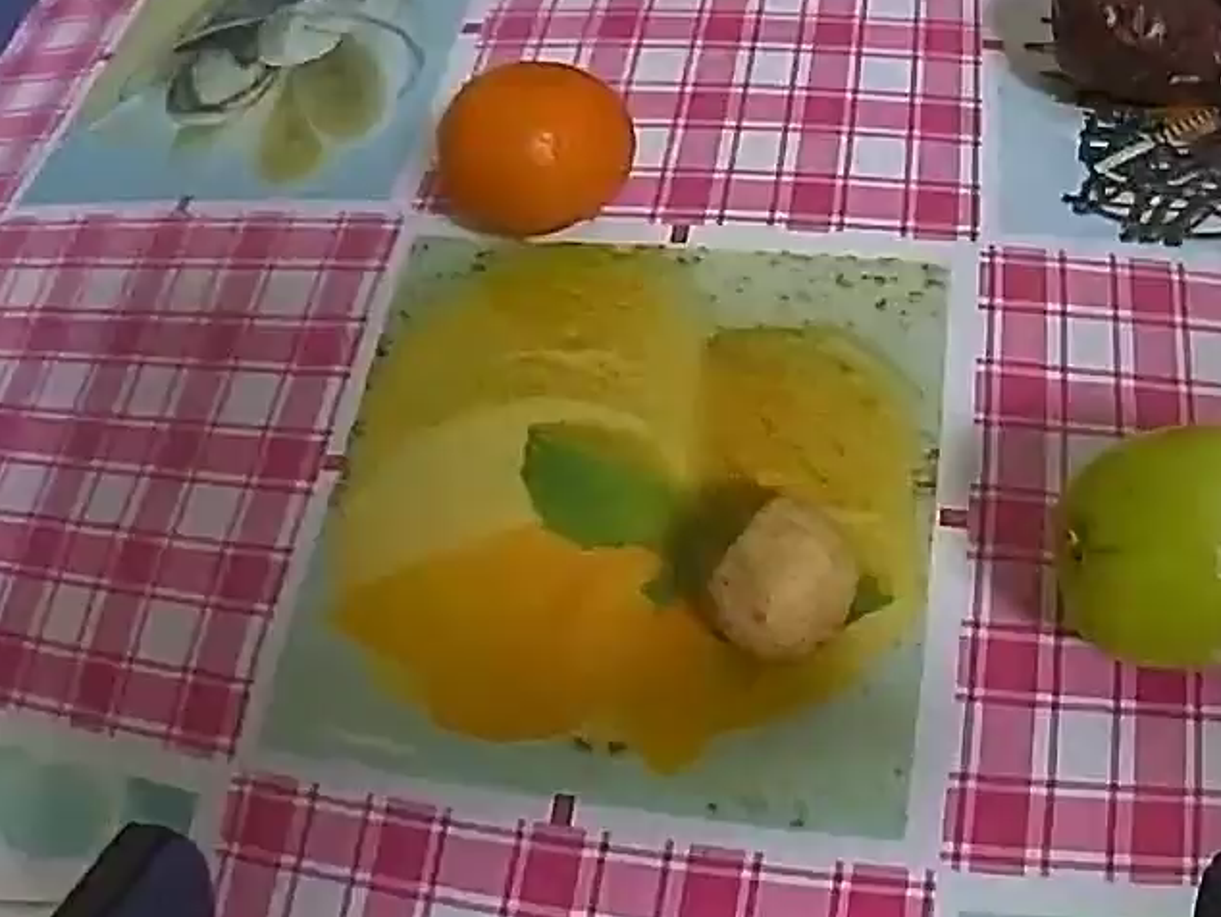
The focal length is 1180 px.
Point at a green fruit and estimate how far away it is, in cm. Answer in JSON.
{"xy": [1204, 544], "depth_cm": 16.2}
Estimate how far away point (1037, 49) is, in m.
0.256
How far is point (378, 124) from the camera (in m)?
0.267
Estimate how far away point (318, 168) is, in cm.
26.2
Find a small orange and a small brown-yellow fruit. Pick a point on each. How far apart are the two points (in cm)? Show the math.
Small orange: pixel (530, 135), depth ≈ 22.1 cm
Small brown-yellow fruit: pixel (786, 578), depth ≈ 18.6 cm
Difference across the image ≈ 9.5 cm
Depth difference = 22.1 - 18.6 = 3.5 cm
Straight-line distance = √(difference across the image² + depth difference²) = √(9.5² + 3.5²) = 10.1 cm
